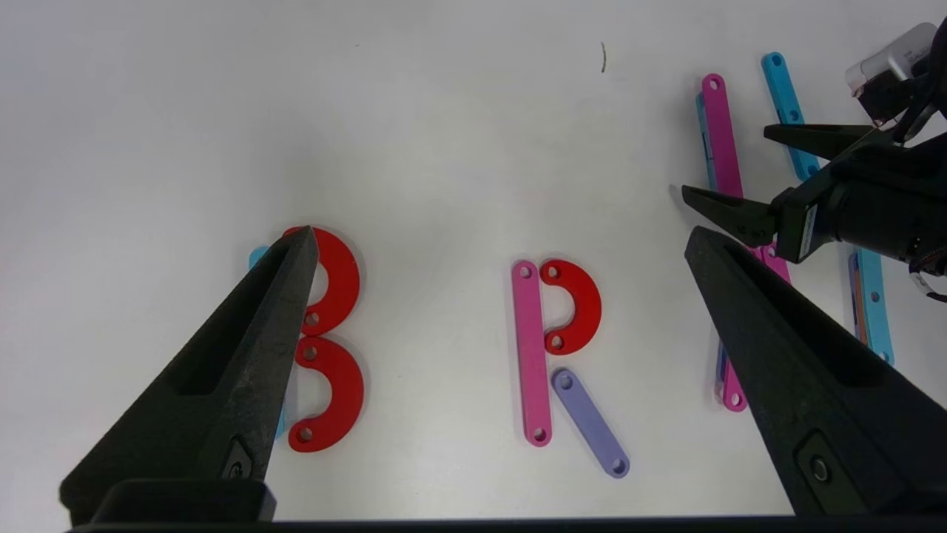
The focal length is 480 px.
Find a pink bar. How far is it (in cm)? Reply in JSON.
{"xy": [527, 306], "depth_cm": 34.2}
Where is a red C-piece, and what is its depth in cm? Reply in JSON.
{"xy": [560, 275], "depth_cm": 35.3}
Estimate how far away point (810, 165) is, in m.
0.408
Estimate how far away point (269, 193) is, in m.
0.324
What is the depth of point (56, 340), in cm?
28.7
